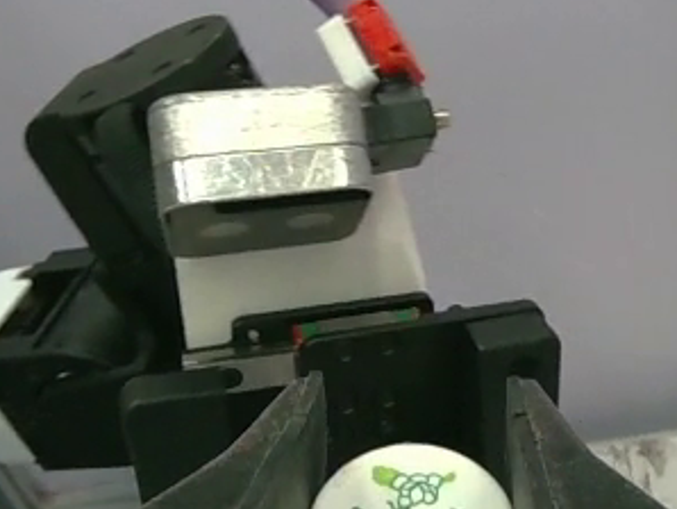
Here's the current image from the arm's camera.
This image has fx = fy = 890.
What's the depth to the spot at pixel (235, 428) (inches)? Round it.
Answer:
8 inches from the camera.
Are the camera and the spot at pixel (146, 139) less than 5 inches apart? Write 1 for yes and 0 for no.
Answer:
0
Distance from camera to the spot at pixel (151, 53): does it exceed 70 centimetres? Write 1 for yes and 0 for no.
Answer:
0
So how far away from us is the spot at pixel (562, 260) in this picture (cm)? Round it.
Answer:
The camera is 66 centimetres from the spot at pixel (562, 260).
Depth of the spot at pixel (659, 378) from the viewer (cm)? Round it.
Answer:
72 centimetres or so.
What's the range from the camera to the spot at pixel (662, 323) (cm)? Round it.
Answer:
It's 69 centimetres away.
